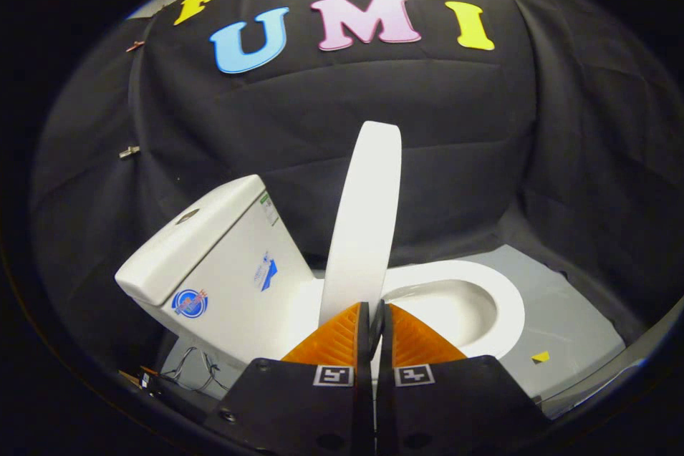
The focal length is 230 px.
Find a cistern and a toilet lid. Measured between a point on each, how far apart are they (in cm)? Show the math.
Cistern: pixel (214, 265), depth ≈ 24.9 cm
Toilet lid: pixel (364, 229), depth ≈ 14.1 cm
Gap across the image ≈ 21.5 cm
Depth gap = 24.9 - 14.1 = 10.8 cm
Straight-line distance = √(gap across the image² + depth gap²) = √(21.5² + 10.8²) = 24.1 cm
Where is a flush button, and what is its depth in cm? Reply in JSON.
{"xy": [187, 216], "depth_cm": 28.1}
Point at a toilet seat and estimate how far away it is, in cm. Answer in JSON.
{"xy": [495, 294], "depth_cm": 39.7}
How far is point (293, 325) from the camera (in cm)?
38.3
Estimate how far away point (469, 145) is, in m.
0.832
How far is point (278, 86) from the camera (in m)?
0.617
